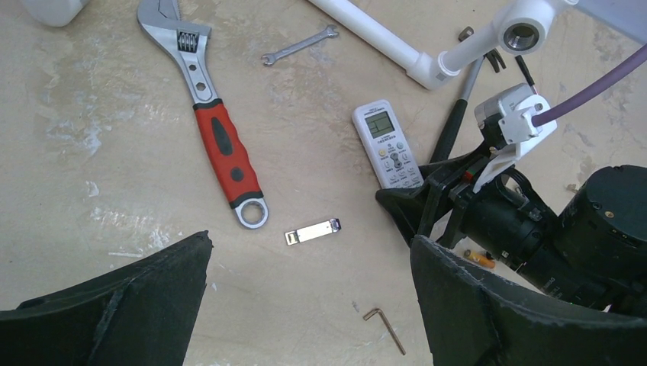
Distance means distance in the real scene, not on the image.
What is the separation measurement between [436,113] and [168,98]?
12.67 inches

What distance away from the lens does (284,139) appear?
35.6 centimetres

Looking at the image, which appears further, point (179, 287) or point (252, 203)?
point (252, 203)

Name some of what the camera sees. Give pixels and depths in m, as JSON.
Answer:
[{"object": "red-handled wrench", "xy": [221, 145], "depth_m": 0.316}]

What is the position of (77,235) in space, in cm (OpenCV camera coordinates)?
(-21.4, 4.3, 27.6)

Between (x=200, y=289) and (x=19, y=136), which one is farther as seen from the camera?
(x=19, y=136)

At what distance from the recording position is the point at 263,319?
31.7 cm

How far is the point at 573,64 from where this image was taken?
0.563m

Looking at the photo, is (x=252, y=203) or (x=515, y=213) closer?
(x=515, y=213)

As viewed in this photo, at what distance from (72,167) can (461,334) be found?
0.330 metres

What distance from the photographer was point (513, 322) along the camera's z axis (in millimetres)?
68

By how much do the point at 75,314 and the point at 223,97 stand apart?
0.303 meters

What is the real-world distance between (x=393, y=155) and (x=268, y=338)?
0.763 feet

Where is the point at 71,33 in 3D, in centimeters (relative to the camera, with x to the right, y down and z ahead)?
(-23.9, -14.2, 30.1)

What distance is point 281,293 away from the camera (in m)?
0.327

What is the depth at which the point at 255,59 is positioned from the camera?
0.360 metres

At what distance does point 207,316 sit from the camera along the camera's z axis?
0.986 ft

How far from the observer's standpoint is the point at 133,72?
31.4 centimetres
